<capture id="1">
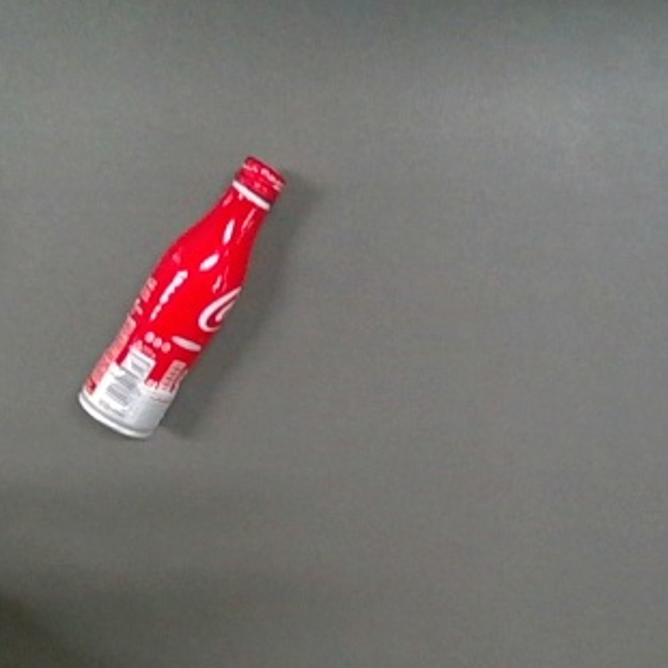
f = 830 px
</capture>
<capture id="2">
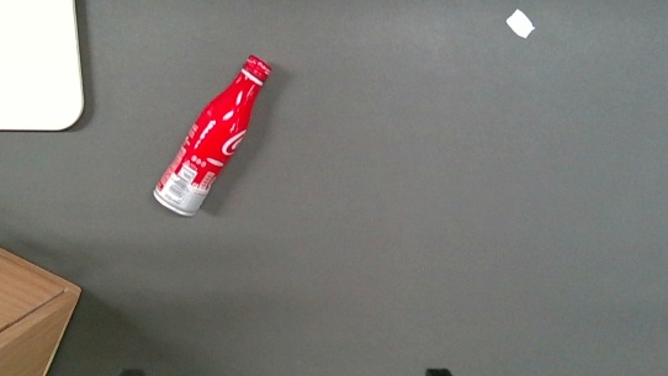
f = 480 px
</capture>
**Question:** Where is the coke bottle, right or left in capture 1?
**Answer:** left

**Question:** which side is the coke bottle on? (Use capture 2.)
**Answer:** left

